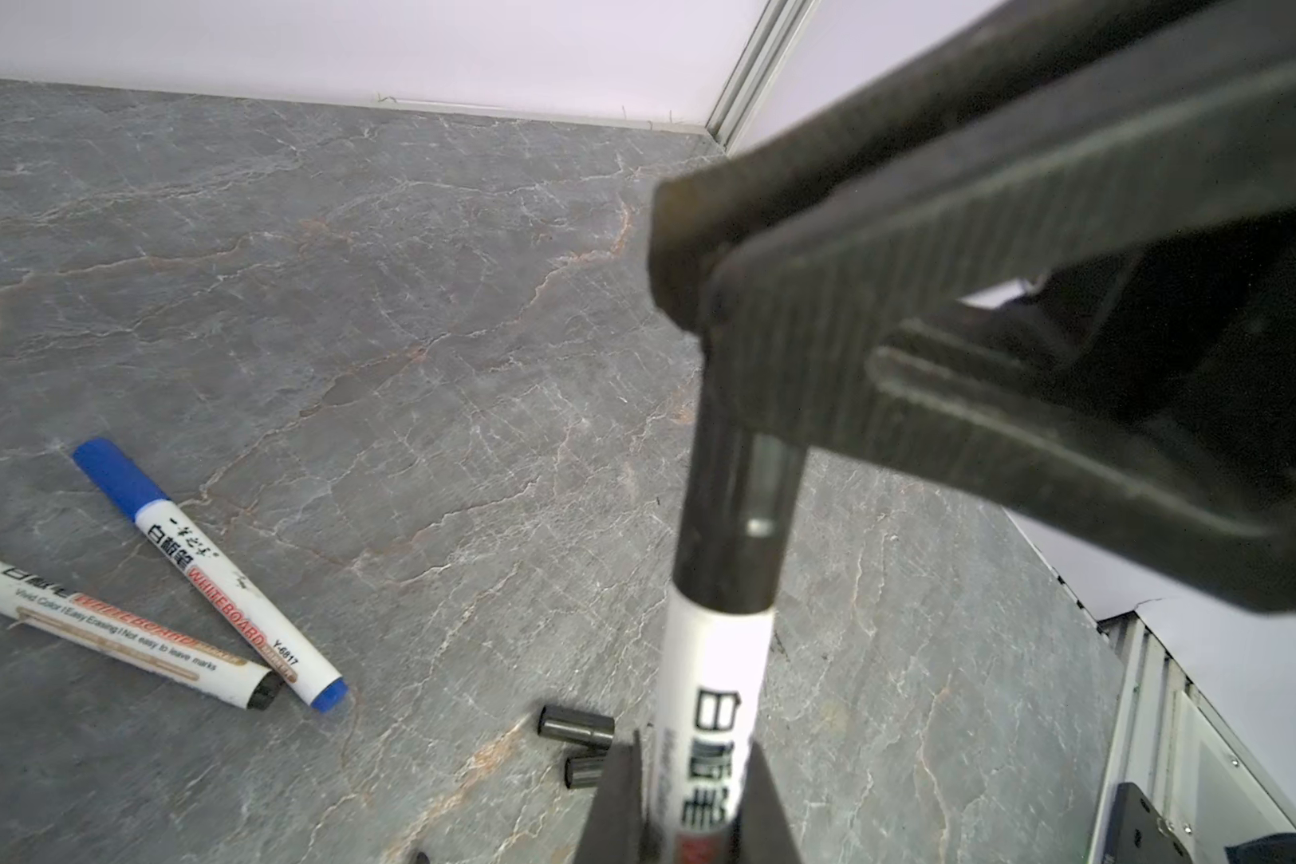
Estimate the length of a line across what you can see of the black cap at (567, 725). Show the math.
True size ≈ 3.6 cm
Edge pixels: (538, 719), (613, 735)
Size in pixels = √((613 − 538)² + (735 − 719)²) = 77 px
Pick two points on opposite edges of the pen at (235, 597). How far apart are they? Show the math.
True size ≈ 14.0 cm
Edge pixels: (86, 442), (336, 702)
Size in pixels = √((336 − 86)² + (702 − 442)²) = 361 px
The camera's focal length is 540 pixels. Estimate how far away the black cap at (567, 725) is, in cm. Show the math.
Depth = focal length × true size ÷ size in pixels = 540 × 3.6 ÷ 77 = 25.2 cm
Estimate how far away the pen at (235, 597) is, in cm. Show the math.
Depth = focal length × true size ÷ size in pixels = 540 × 14.0 ÷ 361 = 20.9 cm
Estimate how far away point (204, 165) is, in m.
0.310
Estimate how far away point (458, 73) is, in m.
0.448
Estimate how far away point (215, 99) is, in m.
0.335
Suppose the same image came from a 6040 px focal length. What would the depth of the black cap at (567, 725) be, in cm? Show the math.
Depth = focal length × true size ÷ size in pixels = 6040 × 3.6 ÷ 77 = 282.4 cm
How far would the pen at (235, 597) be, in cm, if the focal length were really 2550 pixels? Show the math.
Depth = focal length × true size ÷ size in pixels = 2550 × 14.0 ÷ 361 = 98.9 cm
